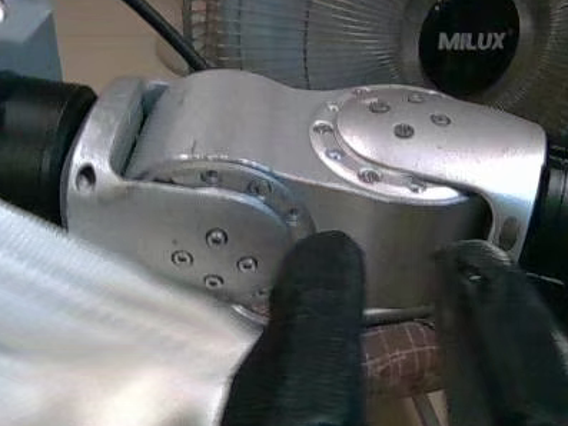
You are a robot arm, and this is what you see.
[request] Is the point at (x=531, y=185) further away from the camera than the point at (x=527, y=323)?
(a) No (b) Yes
[reply] (b) Yes
[request] Is the point at (x=233, y=7) further away from the camera than the point at (x=102, y=176)?
(a) Yes (b) No
[reply] (a) Yes
[request] How far is the point at (x=520, y=159) from me, looking through this camera?
(a) 3.9 in (b) 5.7 in
[reply] (b) 5.7 in
[request] Calculate the distance from the point at (x=168, y=272) to the point at (x=527, y=323).
(a) 9.4 in (b) 4.4 in
[reply] (b) 4.4 in
[request] Based on this photo, what's the distance between the point at (x=531, y=185) and the point at (x=233, y=7)?
(a) 34.7 in (b) 16.5 in
[reply] (b) 16.5 in
[request] How far off is the point at (x=102, y=176) from the point at (x=520, y=159)?
(a) 4.2 in (b) 2.0 in
[reply] (a) 4.2 in
